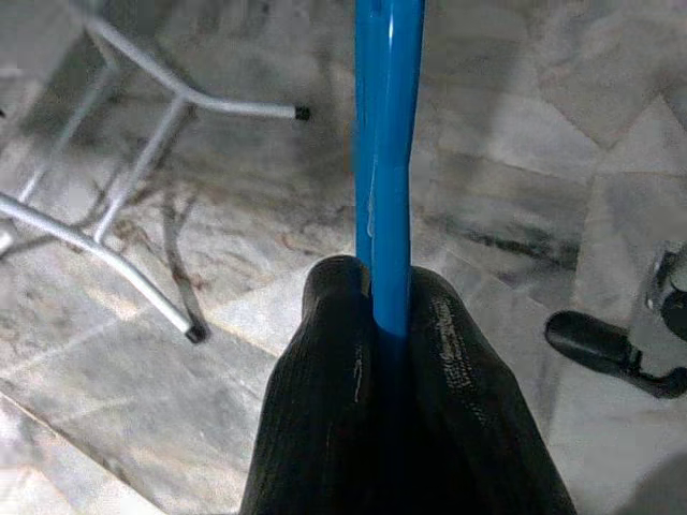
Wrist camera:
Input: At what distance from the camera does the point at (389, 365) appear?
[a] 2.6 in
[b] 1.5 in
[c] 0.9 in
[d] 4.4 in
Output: a
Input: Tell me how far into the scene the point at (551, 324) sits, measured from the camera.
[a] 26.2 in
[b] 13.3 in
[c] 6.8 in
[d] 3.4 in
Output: a
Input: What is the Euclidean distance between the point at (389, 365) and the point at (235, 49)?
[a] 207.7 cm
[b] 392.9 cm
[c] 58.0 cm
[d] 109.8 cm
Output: d
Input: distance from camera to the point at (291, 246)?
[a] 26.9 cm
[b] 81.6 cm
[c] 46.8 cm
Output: b
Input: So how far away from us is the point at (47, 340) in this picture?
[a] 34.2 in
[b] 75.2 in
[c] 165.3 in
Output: a
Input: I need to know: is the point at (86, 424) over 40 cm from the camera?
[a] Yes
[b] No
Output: a
